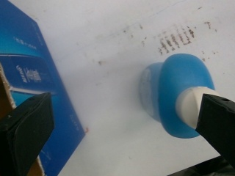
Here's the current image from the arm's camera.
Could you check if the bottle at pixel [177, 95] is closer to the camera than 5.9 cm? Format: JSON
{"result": false}
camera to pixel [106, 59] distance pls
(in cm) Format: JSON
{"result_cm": 30.9}
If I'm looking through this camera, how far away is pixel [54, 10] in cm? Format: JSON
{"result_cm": 30.5}
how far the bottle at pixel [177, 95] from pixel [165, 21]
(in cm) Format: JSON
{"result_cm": 21.4}
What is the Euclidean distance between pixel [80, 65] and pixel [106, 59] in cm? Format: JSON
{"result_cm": 5.2}
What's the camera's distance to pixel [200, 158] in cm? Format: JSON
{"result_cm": 31.8}
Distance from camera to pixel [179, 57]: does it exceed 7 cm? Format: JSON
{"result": true}
